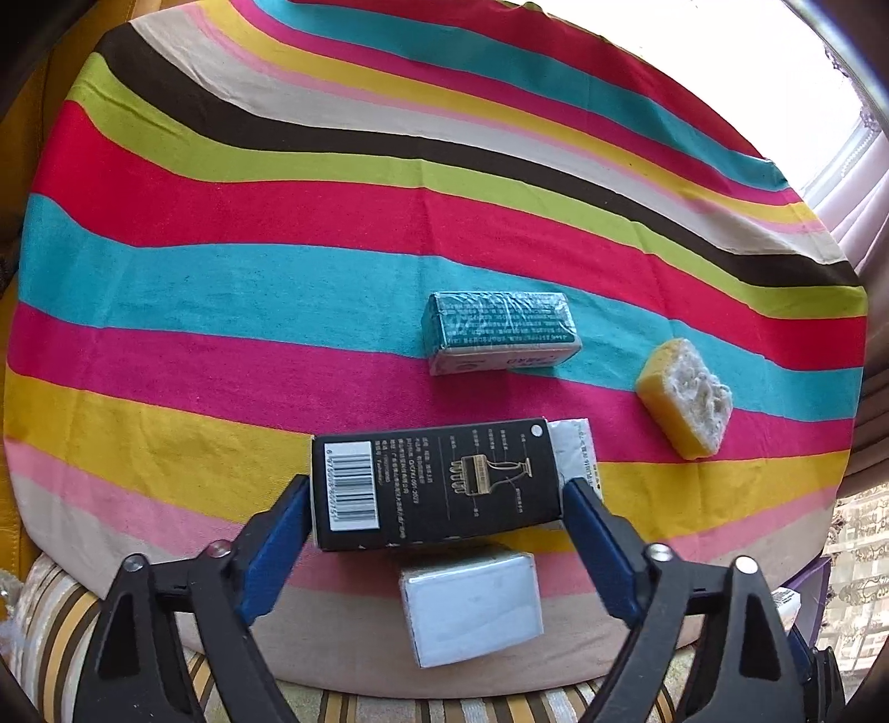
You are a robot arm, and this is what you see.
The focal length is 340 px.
Edge to edge, the black box spans 3.7 centimeters.
Between the black box and the striped cloth @ 260,184, the object deeper in the scene is the striped cloth.
Measured from the camera, the yellow sponge is 15.0 centimeters away.
